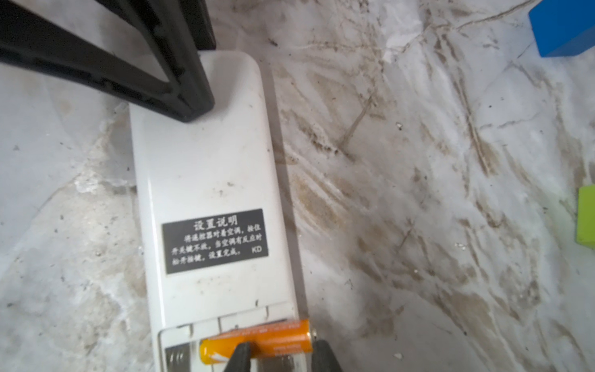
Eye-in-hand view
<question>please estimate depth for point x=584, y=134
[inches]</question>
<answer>6.8 in.</answer>
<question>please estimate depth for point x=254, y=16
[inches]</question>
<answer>5.5 in.</answer>
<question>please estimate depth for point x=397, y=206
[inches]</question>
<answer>5.4 in.</answer>
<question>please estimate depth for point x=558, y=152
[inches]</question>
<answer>6.6 in.</answer>
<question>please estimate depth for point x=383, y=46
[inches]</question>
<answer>6.1 in.</answer>
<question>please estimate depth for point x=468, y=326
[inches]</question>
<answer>5.2 in.</answer>
